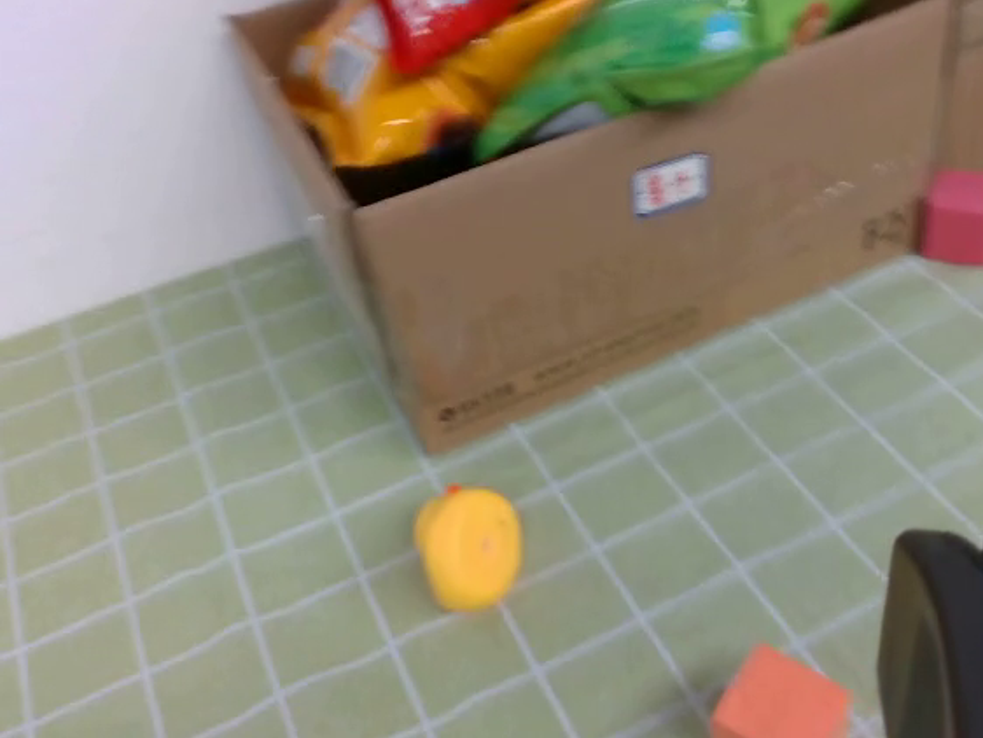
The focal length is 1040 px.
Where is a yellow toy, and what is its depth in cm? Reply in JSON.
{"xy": [469, 548], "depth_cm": 43.5}
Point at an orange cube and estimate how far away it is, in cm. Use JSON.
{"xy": [779, 702], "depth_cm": 37.3}
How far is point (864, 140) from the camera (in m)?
0.513
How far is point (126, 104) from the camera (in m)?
0.557
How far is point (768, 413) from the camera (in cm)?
51.1
